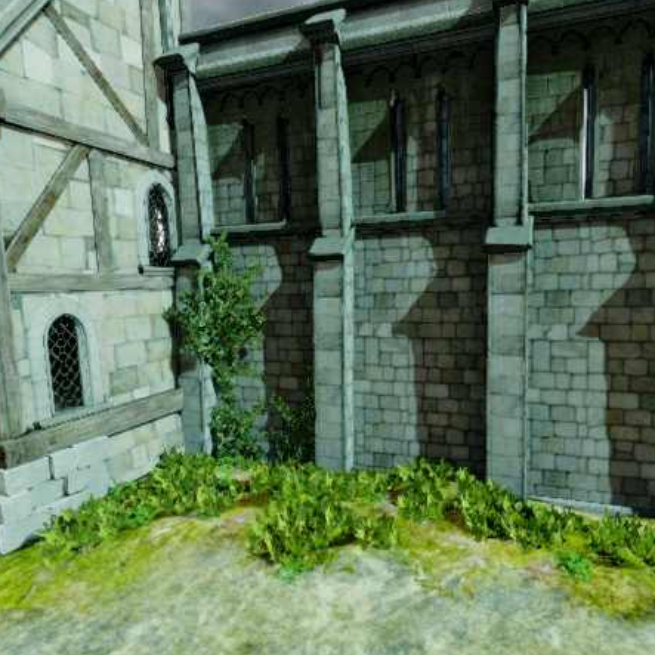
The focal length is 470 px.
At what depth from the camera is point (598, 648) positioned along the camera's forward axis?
15.8 ft

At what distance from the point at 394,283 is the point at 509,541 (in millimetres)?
5463

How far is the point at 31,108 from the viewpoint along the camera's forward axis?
9.16 m

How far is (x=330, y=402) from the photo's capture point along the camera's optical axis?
403 inches

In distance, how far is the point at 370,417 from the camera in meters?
10.4

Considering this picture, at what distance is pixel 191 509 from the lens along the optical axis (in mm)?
9087

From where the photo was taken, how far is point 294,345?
11.2 meters

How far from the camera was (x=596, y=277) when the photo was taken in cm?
830

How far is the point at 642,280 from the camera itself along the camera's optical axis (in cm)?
796

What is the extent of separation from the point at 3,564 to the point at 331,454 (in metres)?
5.75

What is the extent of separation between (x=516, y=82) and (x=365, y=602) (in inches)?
350

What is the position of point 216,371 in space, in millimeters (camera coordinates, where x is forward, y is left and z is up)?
(12179, 2669, -1112)

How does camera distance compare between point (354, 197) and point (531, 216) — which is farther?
point (354, 197)

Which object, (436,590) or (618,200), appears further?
(618,200)

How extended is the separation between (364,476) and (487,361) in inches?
130

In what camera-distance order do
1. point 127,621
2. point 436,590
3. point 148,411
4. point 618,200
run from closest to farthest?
1. point 436,590
2. point 127,621
3. point 618,200
4. point 148,411

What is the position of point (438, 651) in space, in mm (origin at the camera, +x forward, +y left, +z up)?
(5176, -1274, -3676)

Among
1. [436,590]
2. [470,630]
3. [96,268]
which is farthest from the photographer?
[96,268]

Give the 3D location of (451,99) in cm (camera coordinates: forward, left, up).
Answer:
(930, -252, 455)

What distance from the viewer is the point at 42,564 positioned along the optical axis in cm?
812

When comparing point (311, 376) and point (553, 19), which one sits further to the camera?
point (311, 376)

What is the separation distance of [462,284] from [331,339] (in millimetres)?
2965

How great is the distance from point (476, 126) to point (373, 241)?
3.09m
